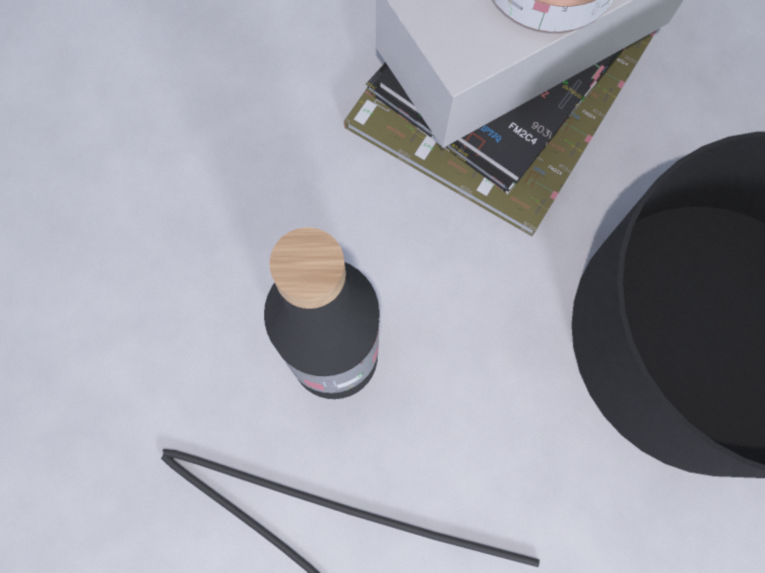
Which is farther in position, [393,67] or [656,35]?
[656,35]

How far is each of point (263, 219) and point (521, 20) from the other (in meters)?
0.223

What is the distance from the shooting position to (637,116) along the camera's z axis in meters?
0.581

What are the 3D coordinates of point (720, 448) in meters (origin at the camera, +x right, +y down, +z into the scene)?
(0.179, 0.086, 0.407)

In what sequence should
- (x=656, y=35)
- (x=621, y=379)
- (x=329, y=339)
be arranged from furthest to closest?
(x=656, y=35), (x=621, y=379), (x=329, y=339)

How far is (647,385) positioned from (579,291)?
12.2cm

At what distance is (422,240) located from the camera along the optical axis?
1.819 feet

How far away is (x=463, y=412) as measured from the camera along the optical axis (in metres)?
0.524

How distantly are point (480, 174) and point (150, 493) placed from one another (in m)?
0.315

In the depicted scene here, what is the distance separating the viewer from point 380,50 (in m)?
0.548

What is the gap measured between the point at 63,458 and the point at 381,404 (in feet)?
0.704

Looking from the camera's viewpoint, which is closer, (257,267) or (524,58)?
(524,58)

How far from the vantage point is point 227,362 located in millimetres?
530

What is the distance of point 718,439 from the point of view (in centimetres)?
51.7

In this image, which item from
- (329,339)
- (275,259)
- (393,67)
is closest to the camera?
(275,259)

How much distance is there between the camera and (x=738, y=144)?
46.0cm

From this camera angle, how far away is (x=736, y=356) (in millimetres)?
532

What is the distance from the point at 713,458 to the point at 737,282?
16.6 cm

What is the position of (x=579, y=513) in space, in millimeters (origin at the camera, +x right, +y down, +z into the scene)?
(130, 150, 508)

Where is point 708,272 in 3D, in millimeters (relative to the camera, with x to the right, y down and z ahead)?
(231, -10, 547)

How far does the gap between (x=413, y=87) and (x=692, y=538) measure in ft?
1.156

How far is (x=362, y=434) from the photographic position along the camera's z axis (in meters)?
0.519
